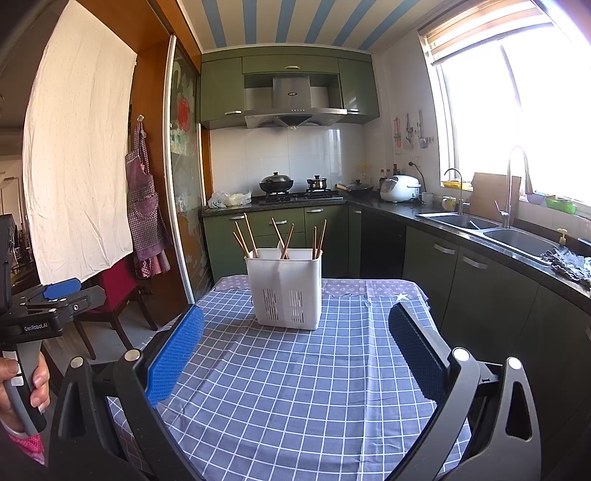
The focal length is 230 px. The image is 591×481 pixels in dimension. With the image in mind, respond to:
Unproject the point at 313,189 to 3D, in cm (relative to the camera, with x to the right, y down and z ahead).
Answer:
(19.0, -53.7, 218.3)

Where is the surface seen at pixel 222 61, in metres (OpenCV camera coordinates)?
(-0.678, -1.746, 1.587)

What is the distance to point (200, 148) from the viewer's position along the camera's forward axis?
6.147 ft

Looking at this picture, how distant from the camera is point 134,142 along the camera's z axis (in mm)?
1095

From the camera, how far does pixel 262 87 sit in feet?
6.661

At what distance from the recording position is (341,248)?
209.5cm

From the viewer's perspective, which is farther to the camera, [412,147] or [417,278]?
[412,147]

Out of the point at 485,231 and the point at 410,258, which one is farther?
the point at 410,258

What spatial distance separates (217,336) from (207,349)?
4.3 centimetres

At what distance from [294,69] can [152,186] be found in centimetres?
167.0

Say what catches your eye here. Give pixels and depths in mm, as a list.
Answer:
- white slotted holder (283, 289): 429 mm
- table (332, 389): 297 mm

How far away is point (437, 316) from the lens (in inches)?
34.88

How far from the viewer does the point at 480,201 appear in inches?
40.05

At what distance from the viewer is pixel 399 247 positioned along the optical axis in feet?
4.029

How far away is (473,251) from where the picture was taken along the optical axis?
2.154ft

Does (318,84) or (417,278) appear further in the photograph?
(318,84)

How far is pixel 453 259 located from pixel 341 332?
67.2 centimetres

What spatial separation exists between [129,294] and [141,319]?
1.790ft
